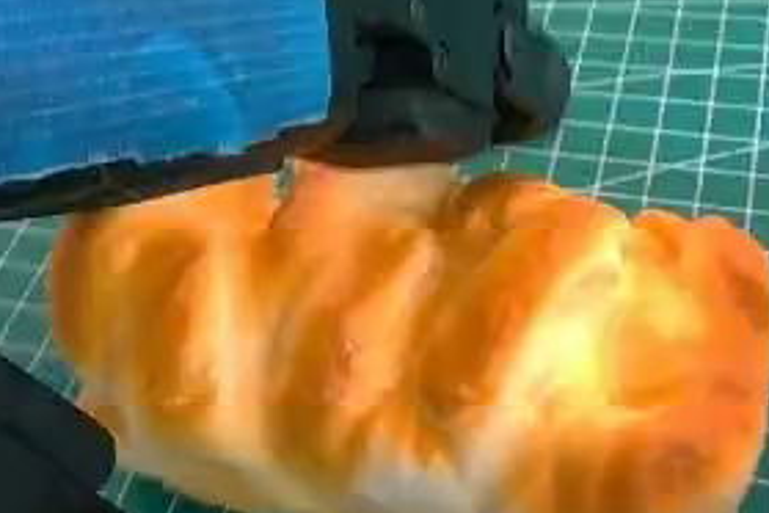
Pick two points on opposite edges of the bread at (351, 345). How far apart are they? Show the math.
True span ≈ 10.5 cm
Opposite edges: (48, 287), (766, 425)
Apparent span = sqrt((766 - 48)^2 + (425 - 287)^2) = 731 px
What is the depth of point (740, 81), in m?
0.22
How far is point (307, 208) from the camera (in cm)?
15.8
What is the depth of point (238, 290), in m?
0.15
